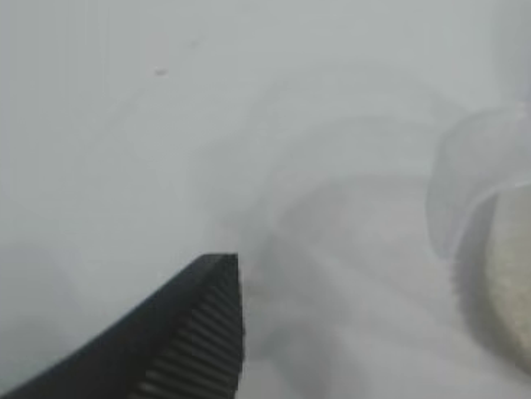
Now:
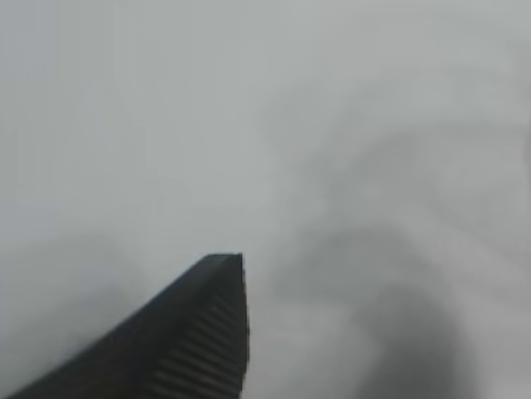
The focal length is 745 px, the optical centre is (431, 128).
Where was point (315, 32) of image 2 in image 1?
[244, 135]
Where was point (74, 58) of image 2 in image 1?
[19, 167]
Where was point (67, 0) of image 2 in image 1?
[12, 112]
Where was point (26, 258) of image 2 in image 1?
out of view
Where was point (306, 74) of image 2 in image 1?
[236, 174]
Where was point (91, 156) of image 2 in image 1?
[35, 260]
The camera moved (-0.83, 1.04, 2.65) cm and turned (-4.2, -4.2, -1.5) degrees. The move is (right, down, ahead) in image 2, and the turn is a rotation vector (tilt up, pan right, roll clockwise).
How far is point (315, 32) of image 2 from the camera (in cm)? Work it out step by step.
In image 1: (244, 135)
Lens distortion: small
Without the rotation = (244, 135) rotated by (4.2, 4.2, 1.5) degrees = (301, 76)
Disparity in y = 76 - 32 = 44 px
Pixels from centre = 76 - 128 = -52 px
Depth = (focal length * move down - pixels from centre * move ahead) / disparity = (745 * 1.04 - (-52) * 2.65) / 44 = (774.8 - (-137.8)) / 44 = 912.6 / 44 = 20.7 cm
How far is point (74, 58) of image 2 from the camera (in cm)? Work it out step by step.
In image 1: (19, 167)
Lens distortion: small
Without the rotation = (19, 167) rotated by (4.2, 4.2, 1.5) degrees = (88, 102)
Disparity in y = 102 - 58 = 44 px
Pixels from centre = 102 - 128 = -26 px
Depth = (focal length * move down - pixels from centre * move ahead) / disparity = (745 * 1.04 - (-26) * 2.65) / 44 = (774.8 - (-68.9)) / 44 = 843.7 / 44 = 19.2 cm
